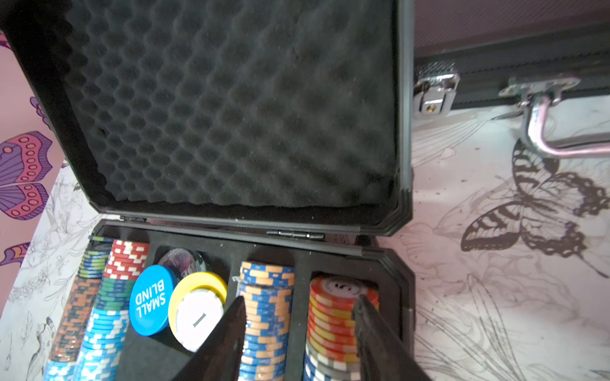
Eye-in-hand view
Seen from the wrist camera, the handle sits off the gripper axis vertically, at 2.6 inches up.
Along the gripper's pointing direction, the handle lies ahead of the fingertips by 3.0 inches.
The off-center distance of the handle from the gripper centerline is 5.7 inches to the right.
